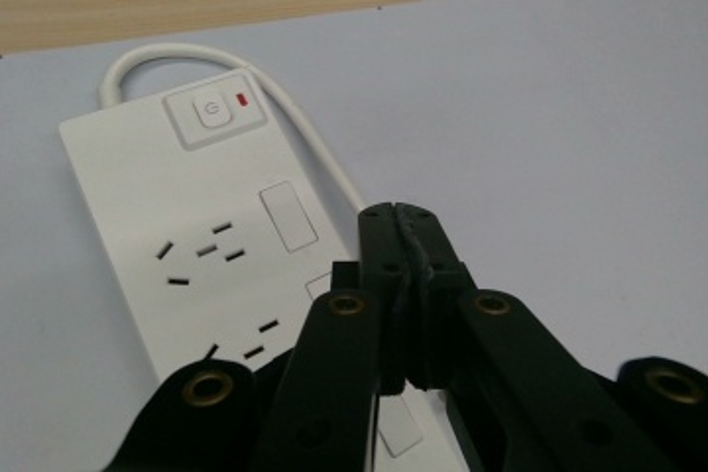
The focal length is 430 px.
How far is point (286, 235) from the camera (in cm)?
17.7
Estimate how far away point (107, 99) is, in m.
0.196
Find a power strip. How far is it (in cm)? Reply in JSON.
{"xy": [223, 244], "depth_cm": 17.1}
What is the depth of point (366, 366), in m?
0.061
